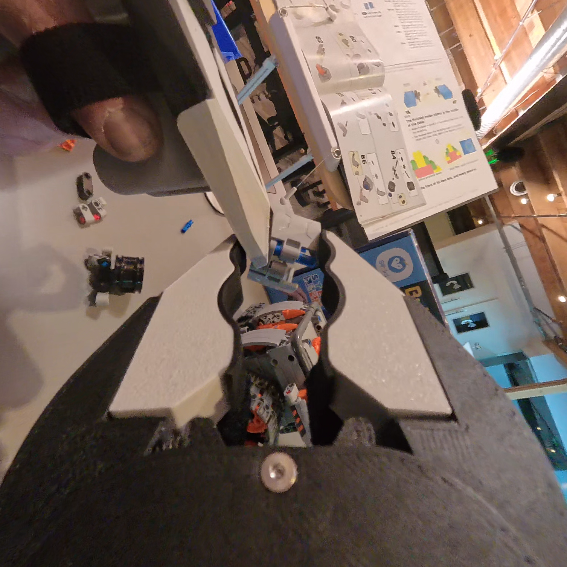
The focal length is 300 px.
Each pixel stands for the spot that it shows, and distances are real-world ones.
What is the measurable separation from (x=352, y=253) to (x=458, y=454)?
0.070m

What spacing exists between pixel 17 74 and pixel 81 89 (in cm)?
4.3

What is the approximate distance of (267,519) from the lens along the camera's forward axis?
4.7 centimetres

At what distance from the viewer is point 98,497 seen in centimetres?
4.9

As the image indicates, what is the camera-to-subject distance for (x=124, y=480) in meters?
0.051

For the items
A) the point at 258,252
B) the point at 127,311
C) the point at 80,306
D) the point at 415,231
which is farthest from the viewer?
the point at 415,231

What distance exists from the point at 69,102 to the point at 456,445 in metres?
0.137

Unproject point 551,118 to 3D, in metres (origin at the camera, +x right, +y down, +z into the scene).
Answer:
(3.588, -2.245, 3.917)

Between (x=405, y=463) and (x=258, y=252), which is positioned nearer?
(x=405, y=463)

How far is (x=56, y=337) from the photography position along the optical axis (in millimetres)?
203

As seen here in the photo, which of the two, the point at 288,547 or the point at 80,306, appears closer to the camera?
the point at 288,547

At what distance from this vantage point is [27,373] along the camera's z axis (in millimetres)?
184

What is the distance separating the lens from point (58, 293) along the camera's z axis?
211 millimetres

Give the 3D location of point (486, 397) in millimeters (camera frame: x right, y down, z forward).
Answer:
(44, 24, 68)

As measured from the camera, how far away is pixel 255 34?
1780 mm

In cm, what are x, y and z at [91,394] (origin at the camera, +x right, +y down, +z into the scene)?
(-4.1, 2.3, 6.7)

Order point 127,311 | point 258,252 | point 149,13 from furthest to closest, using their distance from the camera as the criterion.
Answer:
1. point 127,311
2. point 258,252
3. point 149,13

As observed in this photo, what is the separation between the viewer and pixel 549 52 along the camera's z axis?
2.698 meters

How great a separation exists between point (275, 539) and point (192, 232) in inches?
13.71

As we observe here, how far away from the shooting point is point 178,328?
0.082 metres

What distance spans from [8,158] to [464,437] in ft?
0.962

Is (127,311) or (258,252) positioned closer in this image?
(258,252)

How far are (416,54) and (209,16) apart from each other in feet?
1.564
